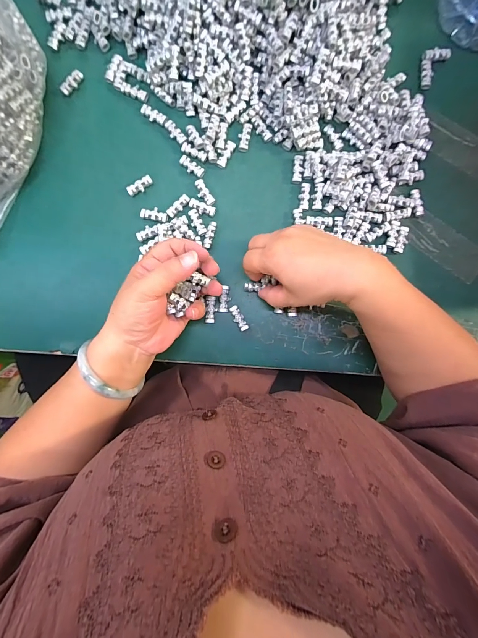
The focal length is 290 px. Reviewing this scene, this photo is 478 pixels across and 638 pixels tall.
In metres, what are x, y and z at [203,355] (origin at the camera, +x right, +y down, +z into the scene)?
(-0.040, 0.041, 0.328)

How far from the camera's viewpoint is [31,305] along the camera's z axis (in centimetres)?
32.4

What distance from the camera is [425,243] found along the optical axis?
0.339 meters

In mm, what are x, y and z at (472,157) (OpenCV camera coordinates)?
(272, -187, 337)

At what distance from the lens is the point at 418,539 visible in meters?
0.165

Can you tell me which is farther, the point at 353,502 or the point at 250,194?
the point at 250,194

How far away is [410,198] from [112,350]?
0.356 m

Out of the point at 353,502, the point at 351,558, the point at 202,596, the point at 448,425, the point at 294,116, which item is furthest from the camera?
the point at 294,116

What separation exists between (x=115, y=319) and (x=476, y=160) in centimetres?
43.4

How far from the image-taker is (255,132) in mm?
334

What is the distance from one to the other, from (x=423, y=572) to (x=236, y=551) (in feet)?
0.327

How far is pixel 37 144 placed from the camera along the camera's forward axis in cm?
32.4

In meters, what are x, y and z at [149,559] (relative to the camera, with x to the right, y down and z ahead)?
(-0.046, 0.125, 0.151)

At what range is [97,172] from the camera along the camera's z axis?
331 mm

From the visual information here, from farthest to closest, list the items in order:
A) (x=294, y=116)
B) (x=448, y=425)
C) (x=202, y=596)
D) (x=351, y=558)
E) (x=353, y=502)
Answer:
(x=294, y=116) > (x=448, y=425) > (x=353, y=502) > (x=351, y=558) > (x=202, y=596)

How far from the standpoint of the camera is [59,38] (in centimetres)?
33.1

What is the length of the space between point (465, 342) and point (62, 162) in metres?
0.458

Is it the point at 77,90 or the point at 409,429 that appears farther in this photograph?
the point at 77,90

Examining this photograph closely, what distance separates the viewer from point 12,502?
227mm

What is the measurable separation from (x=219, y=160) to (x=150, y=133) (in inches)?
3.35

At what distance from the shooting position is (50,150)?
331 mm

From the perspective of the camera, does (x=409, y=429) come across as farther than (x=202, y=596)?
Yes

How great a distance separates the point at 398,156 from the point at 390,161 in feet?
0.043
